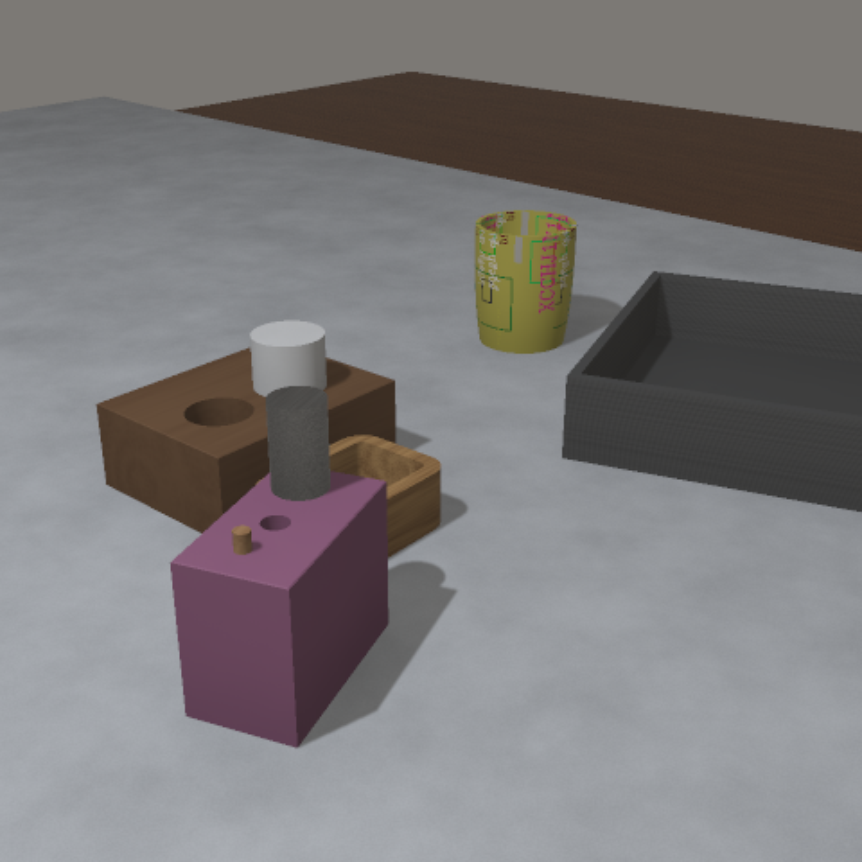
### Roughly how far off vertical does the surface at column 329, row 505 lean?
Around 89°

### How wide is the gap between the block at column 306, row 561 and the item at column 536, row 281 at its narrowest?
Around 295 mm

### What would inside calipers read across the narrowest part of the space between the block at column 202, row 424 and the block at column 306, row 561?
Around 55 mm

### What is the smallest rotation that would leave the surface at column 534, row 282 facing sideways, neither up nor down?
Around 2°

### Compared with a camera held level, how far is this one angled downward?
Around 25°

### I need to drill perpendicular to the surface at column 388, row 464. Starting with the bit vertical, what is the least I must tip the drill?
Around 90°

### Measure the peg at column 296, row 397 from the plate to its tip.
Around 36 mm

